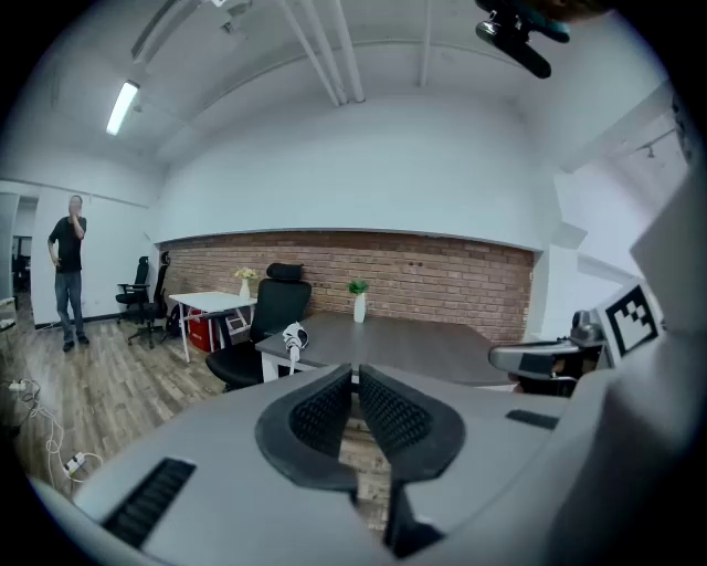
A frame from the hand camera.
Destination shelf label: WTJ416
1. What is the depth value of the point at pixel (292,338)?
The distance between the lens and the point at pixel (292,338) is 2.1 ft.
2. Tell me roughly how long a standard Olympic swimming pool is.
50 metres
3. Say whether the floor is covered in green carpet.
No, it looks like wood planks.
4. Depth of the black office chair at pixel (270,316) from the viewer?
The black office chair at pixel (270,316) lies at roughly 4.2 ft from the camera.
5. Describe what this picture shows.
A wide-angle view past a gripper shows an office with desks, black chairs, vases of plants, a brick wall section and a person standing on the left.
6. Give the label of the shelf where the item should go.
The item should go to the shelf labelled WTJ416.
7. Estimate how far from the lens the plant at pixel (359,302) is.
The plant at pixel (359,302) is at a depth of 3.7 ft.
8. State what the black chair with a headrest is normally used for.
Sitting at a desk
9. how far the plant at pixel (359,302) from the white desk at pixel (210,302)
A straight line from the plant at pixel (359,302) to the white desk at pixel (210,302) would be 4.3 ft long.
